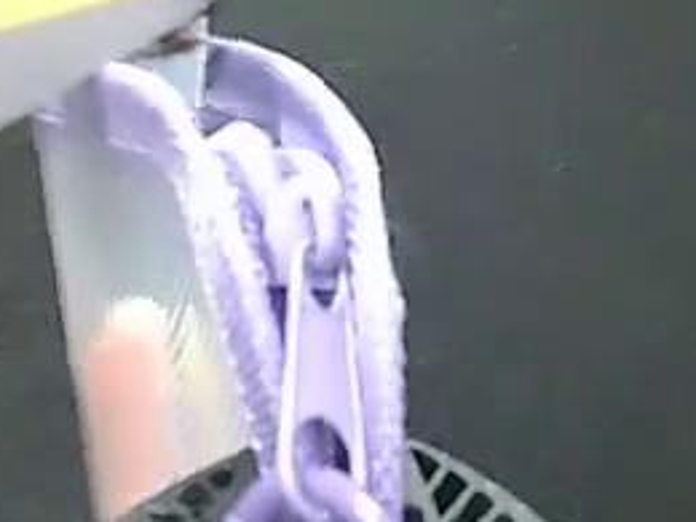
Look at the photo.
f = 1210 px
If you stretched a string from the spot at pixel <475, 226> straight to the spot at pixel <335, 333>, how long would it be (cm)?
Answer:
A string stretched from the spot at pixel <475, 226> to the spot at pixel <335, 333> would measure 29.3 cm.
How far is the spot at pixel <614, 194> located from the spot at pixel <488, 512> (cm)?
Answer:
Straight-line distance, the spot at pixel <614, 194> to the spot at pixel <488, 512>: 33.1 cm.
What depth would a depth sensor at the camera report for the spot at pixel <614, 194> (cm)?
Answer:
The camera depth at the spot at pixel <614, 194> is 43.5 cm.
closer one? the spot at pixel <475, 226> / the spot at pixel <488, 512>
Answer:
Between the spot at pixel <475, 226> and the spot at pixel <488, 512>, the one closer to the camera is the spot at pixel <488, 512>.
